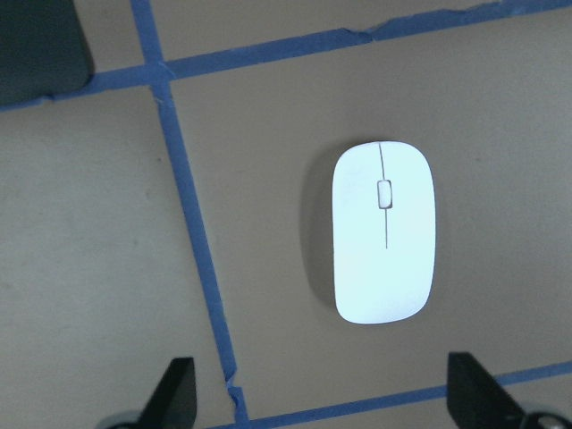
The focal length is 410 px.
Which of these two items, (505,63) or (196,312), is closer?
(505,63)

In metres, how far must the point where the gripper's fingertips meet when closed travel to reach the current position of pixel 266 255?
0.107

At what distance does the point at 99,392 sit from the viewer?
0.924 ft

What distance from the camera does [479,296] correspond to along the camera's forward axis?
274 millimetres

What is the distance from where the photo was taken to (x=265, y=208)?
0.818 feet

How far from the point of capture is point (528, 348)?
28.7 cm

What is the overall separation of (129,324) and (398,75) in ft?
0.739

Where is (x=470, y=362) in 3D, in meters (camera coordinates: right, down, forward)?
(0.059, 0.049, 0.135)

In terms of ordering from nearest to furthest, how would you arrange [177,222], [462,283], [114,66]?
1. [114,66]
2. [177,222]
3. [462,283]

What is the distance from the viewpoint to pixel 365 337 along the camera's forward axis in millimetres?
279

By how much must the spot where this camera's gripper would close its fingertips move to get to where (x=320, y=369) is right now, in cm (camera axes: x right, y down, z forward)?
(0.9, 4.9, 12.5)

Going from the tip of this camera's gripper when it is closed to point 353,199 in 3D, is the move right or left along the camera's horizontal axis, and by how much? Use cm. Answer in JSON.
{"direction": "right", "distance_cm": 2.4}

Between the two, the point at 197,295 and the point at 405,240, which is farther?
the point at 197,295

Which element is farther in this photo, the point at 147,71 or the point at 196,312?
the point at 196,312

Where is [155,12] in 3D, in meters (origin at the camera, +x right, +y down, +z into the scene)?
(-0.071, -0.104, 0.215)

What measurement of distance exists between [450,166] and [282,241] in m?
0.110

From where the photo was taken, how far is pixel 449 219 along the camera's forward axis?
25.6 centimetres

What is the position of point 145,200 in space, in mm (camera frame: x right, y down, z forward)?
(-86, -7, 244)

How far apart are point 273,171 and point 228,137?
32 mm

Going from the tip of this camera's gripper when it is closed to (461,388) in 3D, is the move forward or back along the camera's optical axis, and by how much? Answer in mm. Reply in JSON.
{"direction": "back", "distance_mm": 27}

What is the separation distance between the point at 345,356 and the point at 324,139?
0.148 m

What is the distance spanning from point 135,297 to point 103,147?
3.76 inches

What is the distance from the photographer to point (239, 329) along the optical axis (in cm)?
27.3

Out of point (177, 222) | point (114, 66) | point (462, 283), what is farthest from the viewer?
point (462, 283)

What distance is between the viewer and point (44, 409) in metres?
0.284

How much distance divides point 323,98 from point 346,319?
0.468ft

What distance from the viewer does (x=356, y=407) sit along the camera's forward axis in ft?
0.969
